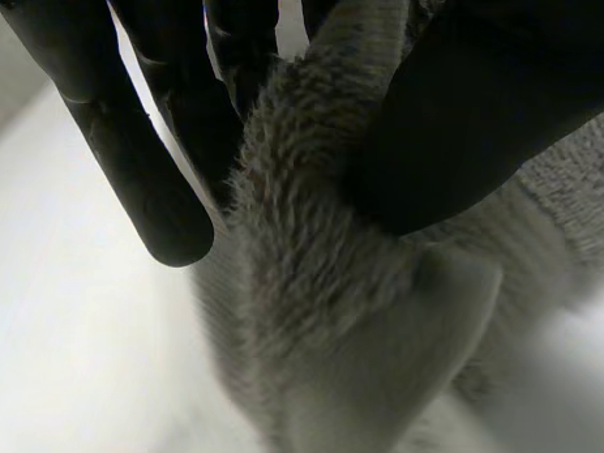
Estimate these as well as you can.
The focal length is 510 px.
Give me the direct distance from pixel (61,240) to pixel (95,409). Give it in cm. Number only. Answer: 15
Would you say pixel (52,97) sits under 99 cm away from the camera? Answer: Yes.
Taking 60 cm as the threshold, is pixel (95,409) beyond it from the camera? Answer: No.
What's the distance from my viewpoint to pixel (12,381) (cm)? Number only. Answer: 32
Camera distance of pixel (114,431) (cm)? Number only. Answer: 26
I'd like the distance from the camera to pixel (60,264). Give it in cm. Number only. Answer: 36
